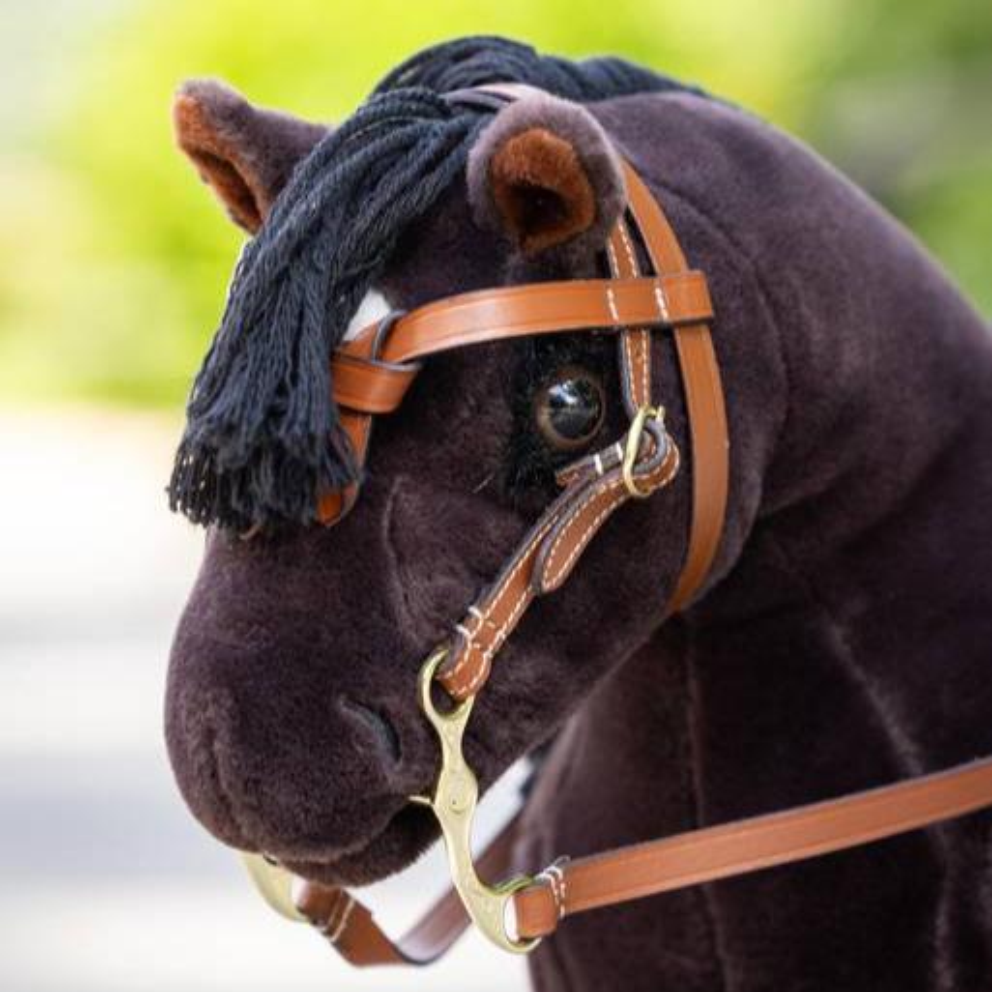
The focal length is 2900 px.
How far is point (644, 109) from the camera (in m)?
0.762
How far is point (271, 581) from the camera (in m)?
0.690
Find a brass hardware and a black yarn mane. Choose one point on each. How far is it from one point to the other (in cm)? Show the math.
Brass hardware: pixel (459, 818), depth ≈ 70.0 cm
Black yarn mane: pixel (335, 269), depth ≈ 69.0 cm
Gap in the image plane ≈ 13.5 cm
Depth gap = 70.0 − 69.0 = 1.0 cm
Distance = √(gap in the image plane² + depth gap²) = √(13.5² + 1.0²) = 13.5 cm
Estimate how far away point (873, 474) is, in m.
0.768
